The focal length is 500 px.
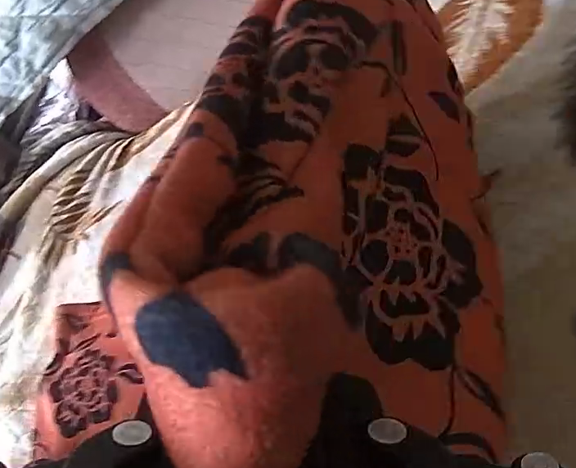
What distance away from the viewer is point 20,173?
0.665 m

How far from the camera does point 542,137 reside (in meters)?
0.274

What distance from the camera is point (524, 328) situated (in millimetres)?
220

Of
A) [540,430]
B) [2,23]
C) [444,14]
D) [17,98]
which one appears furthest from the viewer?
[17,98]

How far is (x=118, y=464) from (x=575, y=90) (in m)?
0.319

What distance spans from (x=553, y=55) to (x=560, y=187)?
0.381 ft

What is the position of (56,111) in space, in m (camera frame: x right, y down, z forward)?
(-0.353, -0.185, 0.697)

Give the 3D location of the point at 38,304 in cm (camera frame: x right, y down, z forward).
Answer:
(-26.7, 8.0, 49.1)

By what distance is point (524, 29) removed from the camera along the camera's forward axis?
32.9 cm

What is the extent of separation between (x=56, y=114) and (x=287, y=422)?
0.742 metres

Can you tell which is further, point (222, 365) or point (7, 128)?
point (7, 128)

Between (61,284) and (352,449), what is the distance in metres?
0.481

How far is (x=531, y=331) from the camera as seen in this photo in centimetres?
21.8

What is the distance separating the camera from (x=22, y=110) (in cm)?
73.5

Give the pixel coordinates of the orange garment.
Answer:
[325, 200]

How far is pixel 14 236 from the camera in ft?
2.049

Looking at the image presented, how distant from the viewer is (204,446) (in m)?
0.077

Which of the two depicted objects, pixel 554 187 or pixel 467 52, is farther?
pixel 467 52
